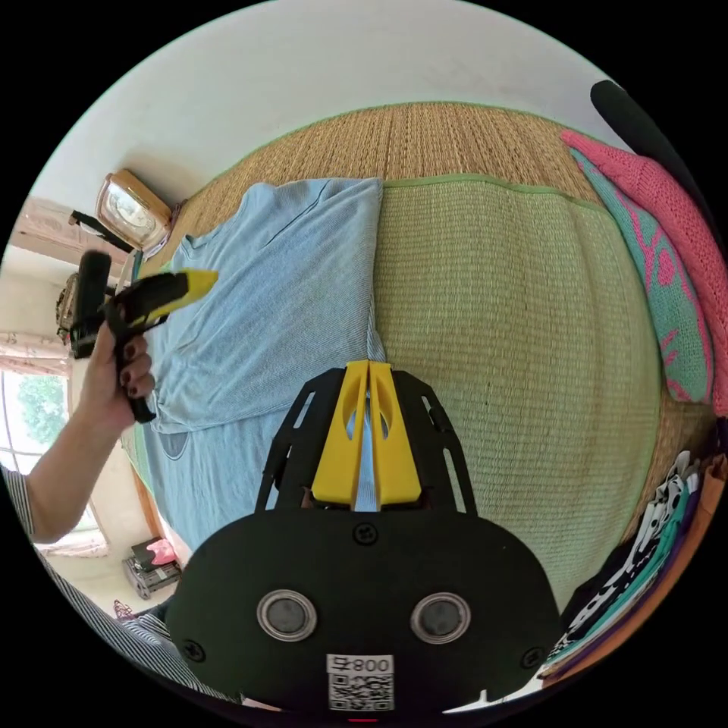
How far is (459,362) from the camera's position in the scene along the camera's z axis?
17.3 centimetres

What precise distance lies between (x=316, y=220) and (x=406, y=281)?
13.8 cm

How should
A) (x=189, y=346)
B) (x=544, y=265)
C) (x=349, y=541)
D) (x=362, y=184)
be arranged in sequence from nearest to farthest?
(x=349, y=541) < (x=544, y=265) < (x=362, y=184) < (x=189, y=346)

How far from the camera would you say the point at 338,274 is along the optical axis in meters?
0.202

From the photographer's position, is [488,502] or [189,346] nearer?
[488,502]

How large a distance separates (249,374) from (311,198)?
0.816ft

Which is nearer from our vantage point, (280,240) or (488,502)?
(488,502)

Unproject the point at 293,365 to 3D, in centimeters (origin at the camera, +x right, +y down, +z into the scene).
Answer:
(-7.8, -0.4, 21.6)

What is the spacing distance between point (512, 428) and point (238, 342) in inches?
12.40

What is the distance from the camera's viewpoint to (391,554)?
0.040 meters

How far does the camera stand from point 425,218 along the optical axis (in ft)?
0.628

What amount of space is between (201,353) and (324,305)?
0.226m

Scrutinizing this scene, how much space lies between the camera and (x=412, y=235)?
0.643 feet

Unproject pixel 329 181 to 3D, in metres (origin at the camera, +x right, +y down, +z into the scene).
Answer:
(-0.050, -0.249, 0.214)

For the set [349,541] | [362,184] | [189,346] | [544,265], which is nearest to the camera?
[349,541]

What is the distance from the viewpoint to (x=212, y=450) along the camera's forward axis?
27.3cm

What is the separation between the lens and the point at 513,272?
159 mm

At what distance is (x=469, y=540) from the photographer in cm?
4.1

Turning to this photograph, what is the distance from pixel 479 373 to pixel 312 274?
0.646 ft

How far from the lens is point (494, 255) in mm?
164

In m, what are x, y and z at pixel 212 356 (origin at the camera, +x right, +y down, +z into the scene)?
(-0.225, -0.019, 0.260)

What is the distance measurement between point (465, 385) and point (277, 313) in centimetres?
21.3

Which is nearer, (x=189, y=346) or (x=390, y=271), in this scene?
(x=390, y=271)
